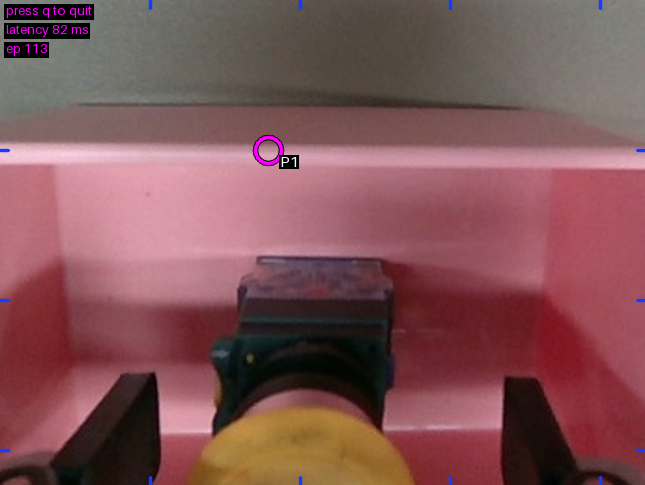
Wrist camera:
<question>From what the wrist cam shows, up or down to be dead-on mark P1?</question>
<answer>up</answer>
